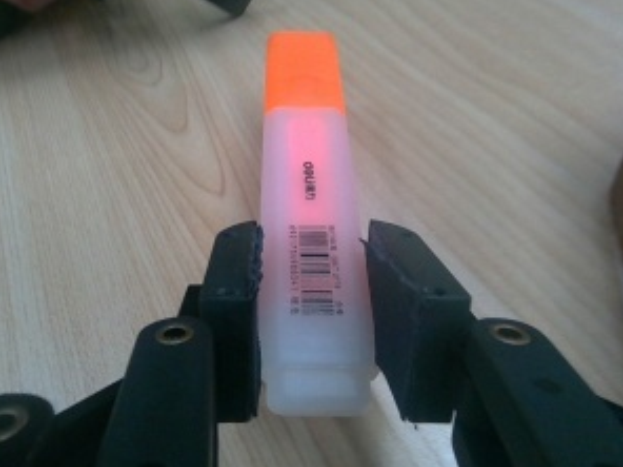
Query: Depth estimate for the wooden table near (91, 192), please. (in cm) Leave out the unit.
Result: 16.8
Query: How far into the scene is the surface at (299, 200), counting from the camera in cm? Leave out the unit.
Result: 11.6
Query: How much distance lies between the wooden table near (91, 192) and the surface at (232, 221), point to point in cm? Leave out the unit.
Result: 5.9
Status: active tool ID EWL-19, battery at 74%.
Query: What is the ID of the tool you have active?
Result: The active tool ID is EWL-19.
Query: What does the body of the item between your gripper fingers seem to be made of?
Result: Translucent plastic
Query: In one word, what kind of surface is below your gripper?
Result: Table
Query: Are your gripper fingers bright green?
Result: No, my gripper fingers are black.
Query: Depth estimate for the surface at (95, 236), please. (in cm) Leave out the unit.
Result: 15.5
